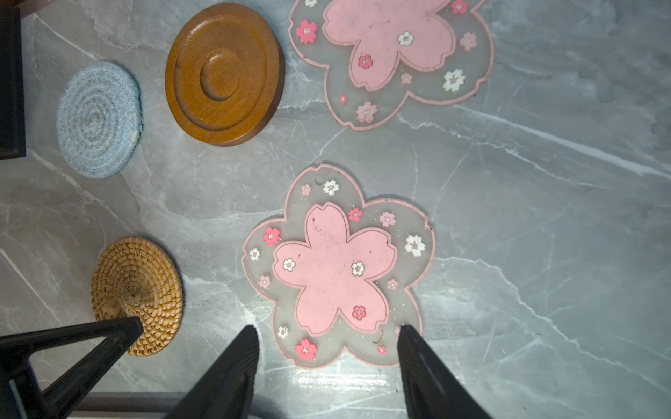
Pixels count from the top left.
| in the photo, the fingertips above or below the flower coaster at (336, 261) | Below. |
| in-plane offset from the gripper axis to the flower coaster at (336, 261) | Right: 5mm and down: 35mm. |
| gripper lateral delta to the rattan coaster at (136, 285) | Left: 187mm. |
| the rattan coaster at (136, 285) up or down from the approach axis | Down. |
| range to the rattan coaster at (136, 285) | 227mm. |
